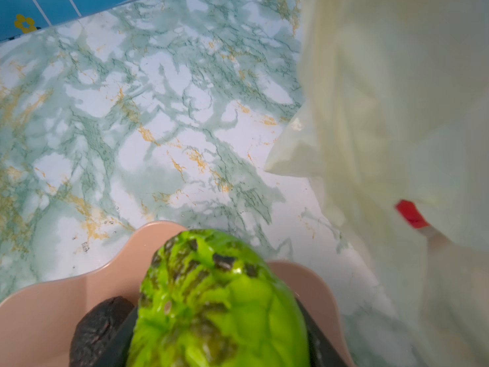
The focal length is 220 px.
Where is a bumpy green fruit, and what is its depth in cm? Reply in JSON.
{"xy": [220, 329], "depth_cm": 5.5}
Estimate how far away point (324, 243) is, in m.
0.196
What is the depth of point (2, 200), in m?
0.234
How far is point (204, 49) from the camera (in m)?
0.312
